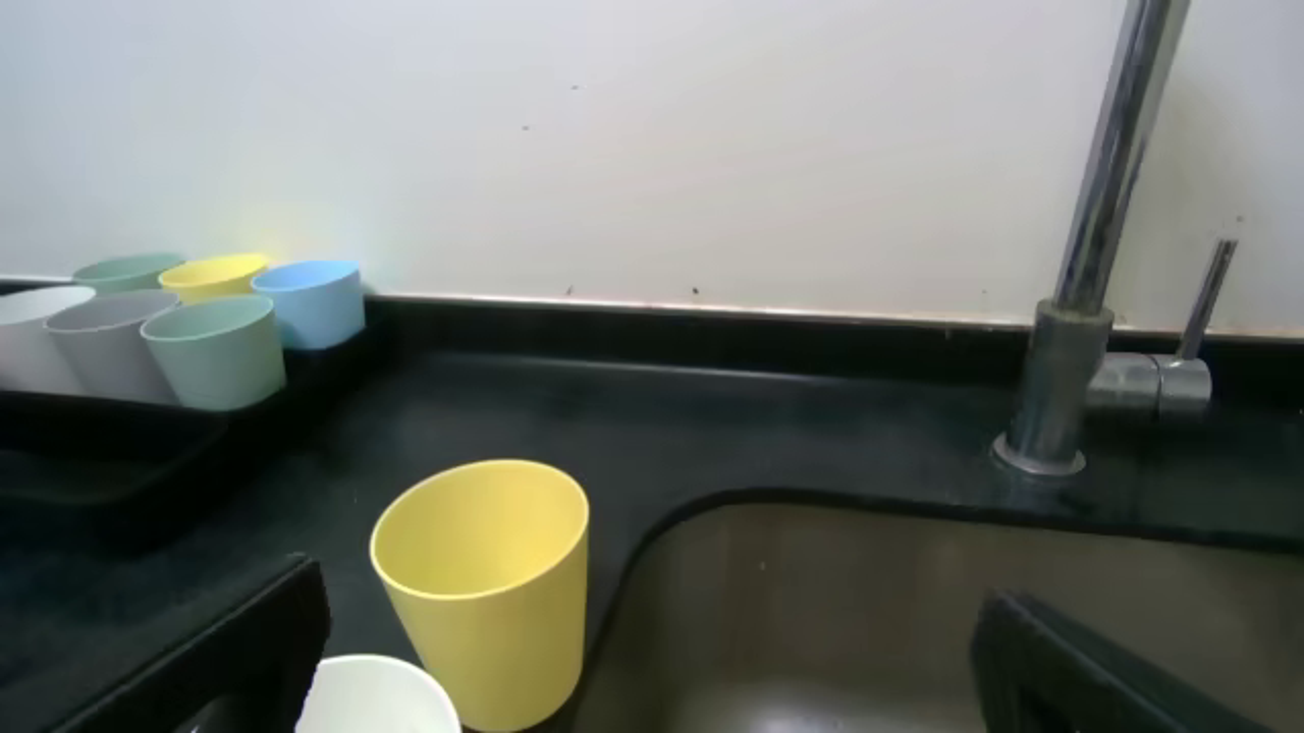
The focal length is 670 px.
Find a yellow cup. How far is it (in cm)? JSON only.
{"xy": [481, 532], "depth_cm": 27.7}
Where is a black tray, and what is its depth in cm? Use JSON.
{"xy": [166, 475], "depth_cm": 35.2}
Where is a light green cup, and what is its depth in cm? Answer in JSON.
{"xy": [210, 339], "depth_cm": 40.1}
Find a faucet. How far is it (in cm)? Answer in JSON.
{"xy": [1080, 377], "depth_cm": 35.2}
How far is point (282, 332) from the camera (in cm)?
47.8
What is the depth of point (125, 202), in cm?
58.3
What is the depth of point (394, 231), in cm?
54.0
